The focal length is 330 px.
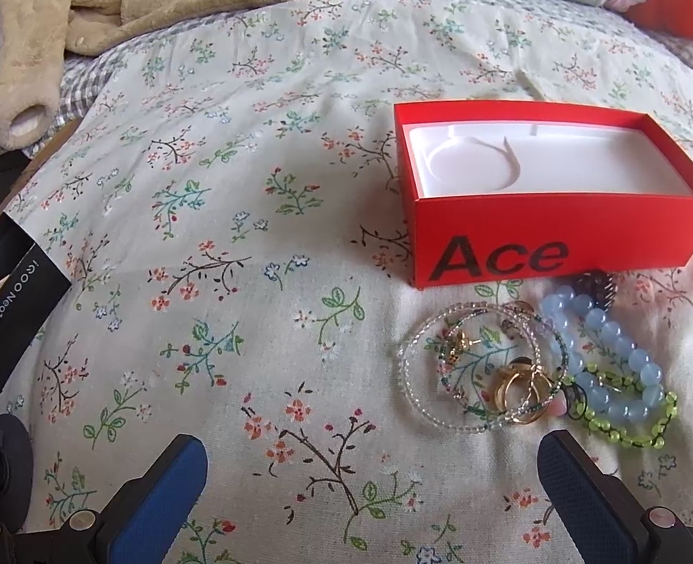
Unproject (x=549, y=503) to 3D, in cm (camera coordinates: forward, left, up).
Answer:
(12.3, -8.2, -8.9)

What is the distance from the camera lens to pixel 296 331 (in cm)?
18.6

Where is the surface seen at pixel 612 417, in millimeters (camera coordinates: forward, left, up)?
(141, -124, -61)

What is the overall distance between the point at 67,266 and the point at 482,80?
42.5cm

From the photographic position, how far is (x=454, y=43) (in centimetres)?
37.0

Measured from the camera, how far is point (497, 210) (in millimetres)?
154

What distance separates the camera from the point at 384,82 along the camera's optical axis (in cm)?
35.4

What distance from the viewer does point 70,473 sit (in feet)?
0.476

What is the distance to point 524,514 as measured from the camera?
0.401 ft

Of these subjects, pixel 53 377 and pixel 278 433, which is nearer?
pixel 278 433

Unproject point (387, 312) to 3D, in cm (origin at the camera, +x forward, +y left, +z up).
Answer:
(19.0, -2.0, -1.5)

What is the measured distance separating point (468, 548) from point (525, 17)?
533mm

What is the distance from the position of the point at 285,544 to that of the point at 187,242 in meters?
0.179

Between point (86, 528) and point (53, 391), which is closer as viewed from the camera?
point (86, 528)

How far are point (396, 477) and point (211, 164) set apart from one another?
0.798 feet

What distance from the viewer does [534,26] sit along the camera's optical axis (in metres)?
0.360

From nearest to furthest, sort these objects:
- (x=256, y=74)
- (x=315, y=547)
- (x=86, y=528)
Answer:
(x=86, y=528)
(x=315, y=547)
(x=256, y=74)

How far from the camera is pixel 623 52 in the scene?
0.337m

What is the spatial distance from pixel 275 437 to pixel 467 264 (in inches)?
4.73

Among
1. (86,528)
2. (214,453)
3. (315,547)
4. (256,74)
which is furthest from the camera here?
(256,74)

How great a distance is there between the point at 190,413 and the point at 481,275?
157 mm

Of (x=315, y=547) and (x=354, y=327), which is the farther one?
(x=354, y=327)

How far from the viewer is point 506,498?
0.129 meters
